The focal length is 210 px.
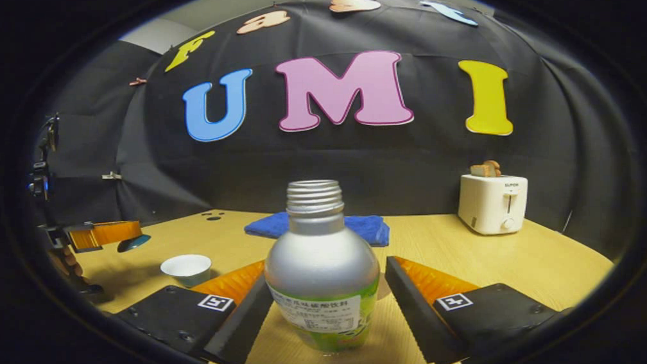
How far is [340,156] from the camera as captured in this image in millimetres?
573

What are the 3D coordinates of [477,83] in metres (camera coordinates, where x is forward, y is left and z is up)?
(0.398, -0.439, 0.331)

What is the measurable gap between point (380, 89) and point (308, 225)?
53.0 cm

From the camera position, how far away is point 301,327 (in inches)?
3.79

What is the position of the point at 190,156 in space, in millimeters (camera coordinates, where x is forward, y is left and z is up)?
(666, 519, 113)

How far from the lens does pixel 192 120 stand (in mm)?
615

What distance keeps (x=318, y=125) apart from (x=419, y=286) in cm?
53.4

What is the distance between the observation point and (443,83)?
1.435 ft

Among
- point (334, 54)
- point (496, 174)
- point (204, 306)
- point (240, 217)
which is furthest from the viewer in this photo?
point (240, 217)

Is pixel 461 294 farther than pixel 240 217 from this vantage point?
No

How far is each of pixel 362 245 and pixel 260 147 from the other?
566 millimetres

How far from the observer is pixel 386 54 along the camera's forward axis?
0.46 meters

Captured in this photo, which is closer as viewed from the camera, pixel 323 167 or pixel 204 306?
pixel 204 306

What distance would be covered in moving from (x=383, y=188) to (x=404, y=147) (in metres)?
0.15

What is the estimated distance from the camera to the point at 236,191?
0.66 meters

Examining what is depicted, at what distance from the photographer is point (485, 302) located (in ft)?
0.18

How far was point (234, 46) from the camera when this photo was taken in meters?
0.52

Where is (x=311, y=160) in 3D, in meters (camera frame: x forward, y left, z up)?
(0.594, 0.035, 0.070)

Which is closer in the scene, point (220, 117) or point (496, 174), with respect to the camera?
point (496, 174)

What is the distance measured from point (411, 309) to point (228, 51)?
2.823ft

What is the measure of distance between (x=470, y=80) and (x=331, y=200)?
0.63 m

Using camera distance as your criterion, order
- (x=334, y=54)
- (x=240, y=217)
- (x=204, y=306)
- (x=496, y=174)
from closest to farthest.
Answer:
(x=204, y=306) < (x=496, y=174) < (x=334, y=54) < (x=240, y=217)

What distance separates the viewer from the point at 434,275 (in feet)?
0.33
